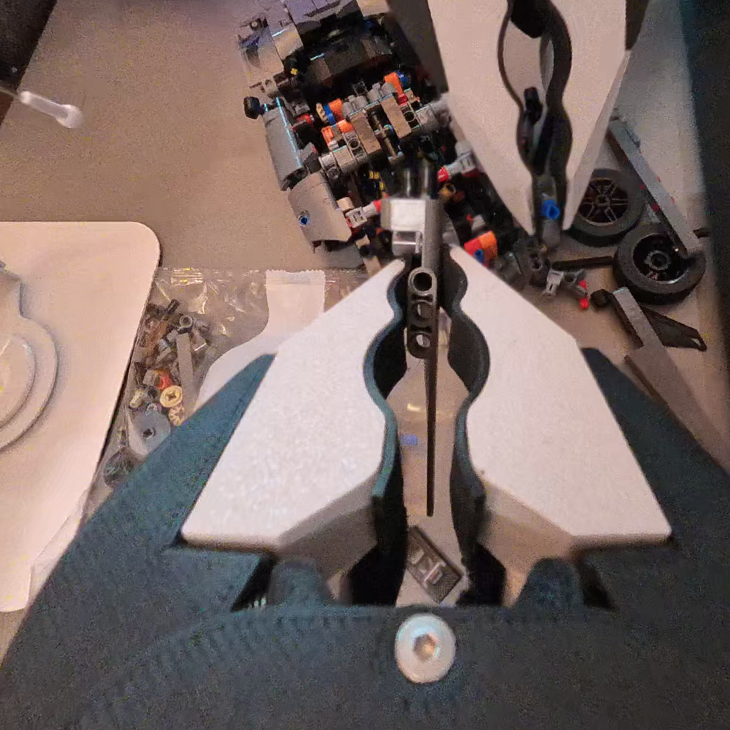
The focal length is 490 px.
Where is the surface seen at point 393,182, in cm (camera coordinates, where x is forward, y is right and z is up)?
(25.3, 1.8, 9.9)

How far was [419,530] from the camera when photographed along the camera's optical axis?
0.807 ft

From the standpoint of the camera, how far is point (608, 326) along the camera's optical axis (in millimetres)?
239

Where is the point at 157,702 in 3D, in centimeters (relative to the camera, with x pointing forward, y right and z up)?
(5.3, -1.8, -3.0)

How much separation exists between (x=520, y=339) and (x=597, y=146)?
0.368 ft

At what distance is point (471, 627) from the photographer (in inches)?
2.09

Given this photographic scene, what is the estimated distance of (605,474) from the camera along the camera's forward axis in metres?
0.07

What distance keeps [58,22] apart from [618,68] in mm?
488

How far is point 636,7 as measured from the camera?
132 mm

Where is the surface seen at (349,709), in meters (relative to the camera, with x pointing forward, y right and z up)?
(0.050, -0.001, -0.031)

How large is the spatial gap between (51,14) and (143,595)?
552 mm

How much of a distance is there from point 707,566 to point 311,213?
232mm

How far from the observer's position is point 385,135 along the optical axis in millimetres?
231

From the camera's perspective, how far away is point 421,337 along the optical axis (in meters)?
0.12

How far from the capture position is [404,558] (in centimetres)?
24.5

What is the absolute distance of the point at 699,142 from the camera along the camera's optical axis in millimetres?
244
